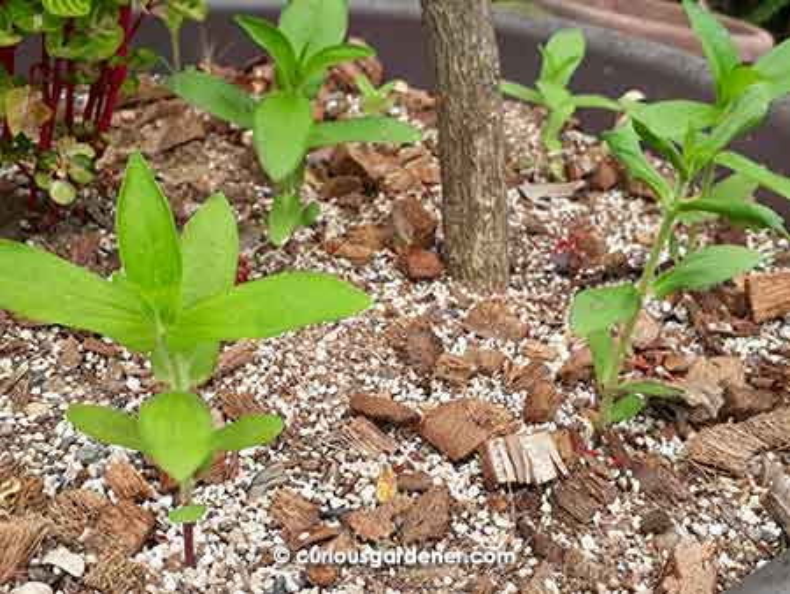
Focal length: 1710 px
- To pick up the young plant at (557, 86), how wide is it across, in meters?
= 0.046
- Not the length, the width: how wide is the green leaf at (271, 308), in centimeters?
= 1.3
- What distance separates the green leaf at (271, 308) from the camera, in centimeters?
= 40.3
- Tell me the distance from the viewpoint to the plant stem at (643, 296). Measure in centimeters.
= 48.7
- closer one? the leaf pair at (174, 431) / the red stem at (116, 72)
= leaf pair
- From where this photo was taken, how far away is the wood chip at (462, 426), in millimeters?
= 501
